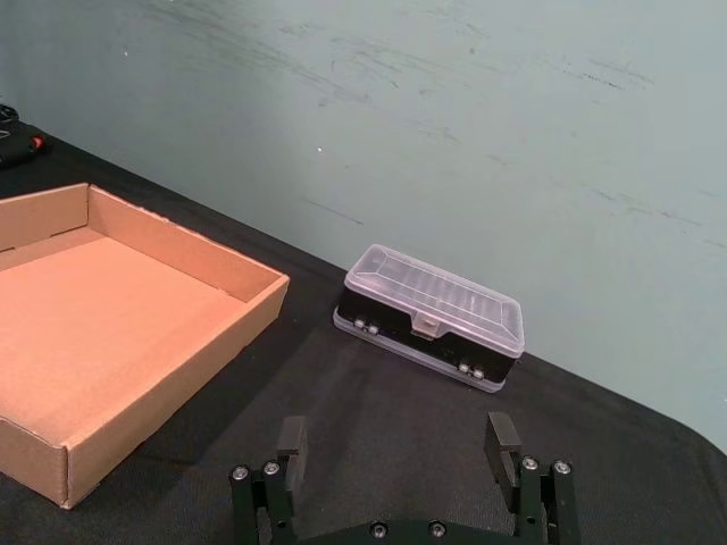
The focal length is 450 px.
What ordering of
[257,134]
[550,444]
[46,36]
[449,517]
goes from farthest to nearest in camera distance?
[46,36] → [257,134] → [550,444] → [449,517]

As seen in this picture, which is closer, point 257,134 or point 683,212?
point 683,212

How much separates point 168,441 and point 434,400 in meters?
0.188

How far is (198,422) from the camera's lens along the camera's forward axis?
0.257 metres

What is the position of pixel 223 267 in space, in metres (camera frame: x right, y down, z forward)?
(-0.113, -0.005, 0.363)

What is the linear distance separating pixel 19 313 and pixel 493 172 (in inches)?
22.43

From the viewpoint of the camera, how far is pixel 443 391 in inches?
13.87

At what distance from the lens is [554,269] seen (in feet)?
2.163

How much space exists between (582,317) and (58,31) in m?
1.037

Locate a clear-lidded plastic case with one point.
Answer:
(432, 317)

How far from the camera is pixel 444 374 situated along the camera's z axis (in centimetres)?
37.1

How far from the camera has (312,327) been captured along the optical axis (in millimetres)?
371

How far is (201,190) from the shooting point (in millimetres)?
829

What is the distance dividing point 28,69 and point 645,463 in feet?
3.806

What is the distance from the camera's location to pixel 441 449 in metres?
0.299

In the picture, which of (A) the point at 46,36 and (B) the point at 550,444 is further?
(A) the point at 46,36

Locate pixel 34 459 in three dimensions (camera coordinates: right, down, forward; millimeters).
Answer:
(-138, 78, 186)

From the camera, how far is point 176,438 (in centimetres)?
24.4
